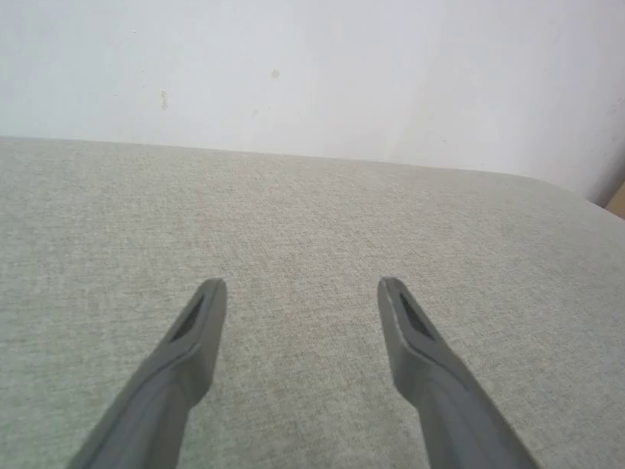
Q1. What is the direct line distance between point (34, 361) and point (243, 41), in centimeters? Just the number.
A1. 40.6

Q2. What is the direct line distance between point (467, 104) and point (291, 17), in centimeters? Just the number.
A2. 31.7

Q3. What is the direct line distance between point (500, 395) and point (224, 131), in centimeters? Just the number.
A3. 43.0

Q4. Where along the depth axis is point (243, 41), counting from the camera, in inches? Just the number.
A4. 16.8

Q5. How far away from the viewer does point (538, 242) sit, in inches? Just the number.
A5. 11.2

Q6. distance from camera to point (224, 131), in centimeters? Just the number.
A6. 47.6

